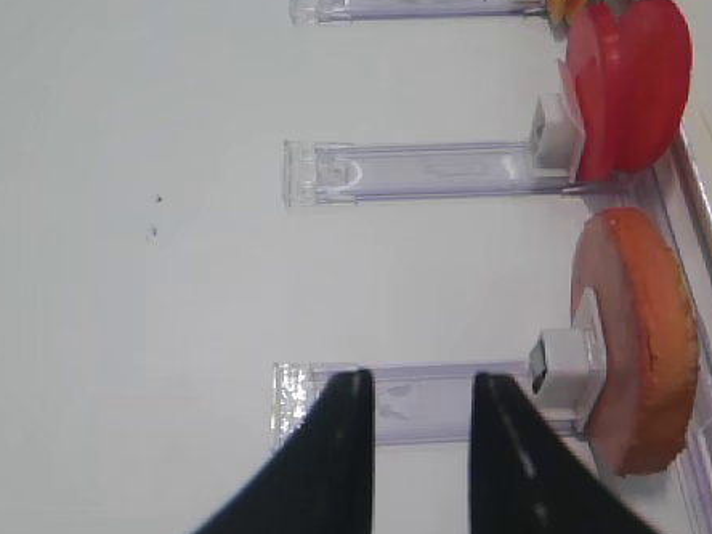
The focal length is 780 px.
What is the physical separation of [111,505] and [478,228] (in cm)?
19.9

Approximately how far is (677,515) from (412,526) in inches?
4.06

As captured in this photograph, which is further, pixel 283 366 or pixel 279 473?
pixel 283 366

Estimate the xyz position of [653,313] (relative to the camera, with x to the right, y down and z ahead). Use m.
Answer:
(0.093, 0.015, 0.243)

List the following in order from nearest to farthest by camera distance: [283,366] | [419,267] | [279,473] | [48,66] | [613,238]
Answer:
[279,473] → [613,238] → [283,366] → [419,267] → [48,66]

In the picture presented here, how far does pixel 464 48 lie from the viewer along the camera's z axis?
44.9 cm

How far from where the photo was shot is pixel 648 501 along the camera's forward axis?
309 mm

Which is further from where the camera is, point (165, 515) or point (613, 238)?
point (165, 515)

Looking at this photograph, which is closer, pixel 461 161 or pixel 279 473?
pixel 279 473

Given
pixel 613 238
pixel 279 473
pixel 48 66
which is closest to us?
pixel 279 473

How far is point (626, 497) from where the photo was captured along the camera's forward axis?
1.020 feet

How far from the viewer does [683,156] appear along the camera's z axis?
38.1 centimetres

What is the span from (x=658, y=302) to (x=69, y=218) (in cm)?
28.1

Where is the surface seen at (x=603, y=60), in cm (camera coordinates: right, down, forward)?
(10.7, -8.9, 32.9)

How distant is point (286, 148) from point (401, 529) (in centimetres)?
20.2

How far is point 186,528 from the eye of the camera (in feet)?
1.026

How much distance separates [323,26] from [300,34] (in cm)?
1.5

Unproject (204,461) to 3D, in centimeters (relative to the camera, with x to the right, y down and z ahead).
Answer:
(-6.0, 7.7, 32.7)

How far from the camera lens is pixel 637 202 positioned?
384 millimetres

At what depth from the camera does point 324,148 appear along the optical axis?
16.23 inches

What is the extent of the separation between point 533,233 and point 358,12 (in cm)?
18.7

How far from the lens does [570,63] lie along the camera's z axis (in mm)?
375

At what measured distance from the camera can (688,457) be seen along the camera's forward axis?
315 mm
